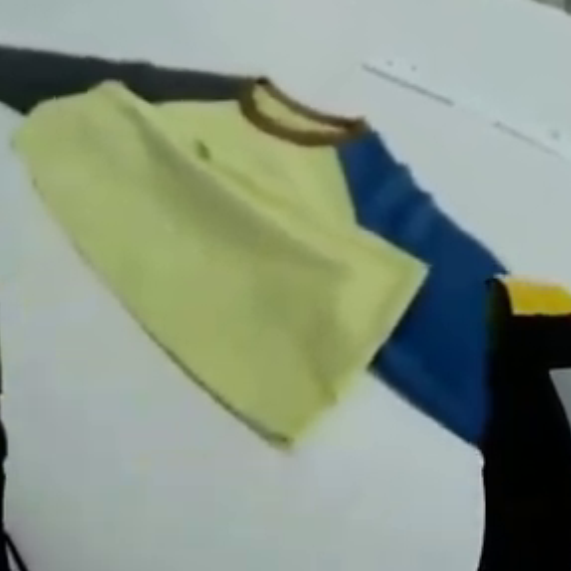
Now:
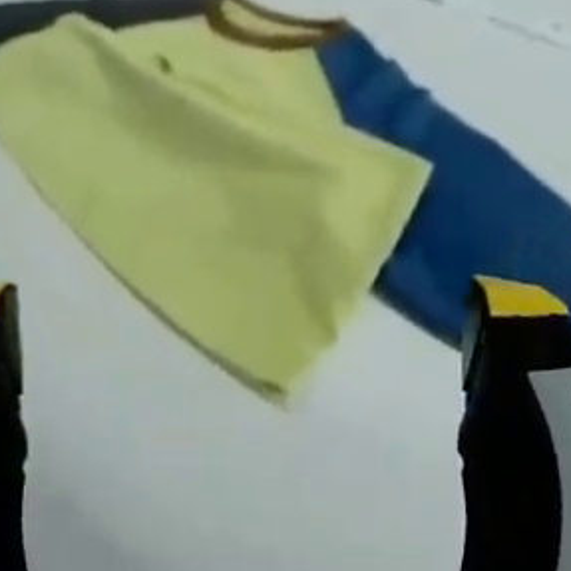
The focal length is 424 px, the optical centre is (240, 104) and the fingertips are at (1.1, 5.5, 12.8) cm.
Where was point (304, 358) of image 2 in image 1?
[308, 415]
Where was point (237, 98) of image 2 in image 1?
[266, 191]
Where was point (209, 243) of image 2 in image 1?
[235, 318]
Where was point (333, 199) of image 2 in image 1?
[342, 292]
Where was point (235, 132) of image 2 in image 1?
[263, 224]
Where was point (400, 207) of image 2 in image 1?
[399, 302]
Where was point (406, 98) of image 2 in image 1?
[412, 202]
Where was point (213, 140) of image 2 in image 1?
[244, 228]
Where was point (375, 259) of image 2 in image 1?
[373, 343]
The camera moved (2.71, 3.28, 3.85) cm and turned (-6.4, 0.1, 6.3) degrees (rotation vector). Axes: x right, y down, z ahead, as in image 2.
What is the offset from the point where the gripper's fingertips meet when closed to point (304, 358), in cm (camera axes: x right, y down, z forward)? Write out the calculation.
Match in image 1: (308, 415)
Lens distortion: too large to triangulate
Estimated depth ~ 16.4 cm
Right of the camera ~ 2.9 cm
Down from the camera ~ 11.4 cm
Offset = (right, down, depth) - fingertips = (2.9, 11.4, 16.4) - (1.1, 5.5, 12.8) = (1.8, 5.9, 3.6) cm
Between the fingers? no
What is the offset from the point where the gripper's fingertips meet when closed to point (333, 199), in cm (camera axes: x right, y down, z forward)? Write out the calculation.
Match in image 1: (342, 292)
Lens distortion: too large to triangulate
Estimated depth ~ 21.3 cm
Right of the camera ~ 4.8 cm
Down from the camera ~ 5.0 cm
Offset = (right, down, depth) - fingertips = (4.8, 5.0, 21.3) - (1.1, 5.5, 12.8) = (3.7, -0.5, 8.5) cm
Between the fingers? no
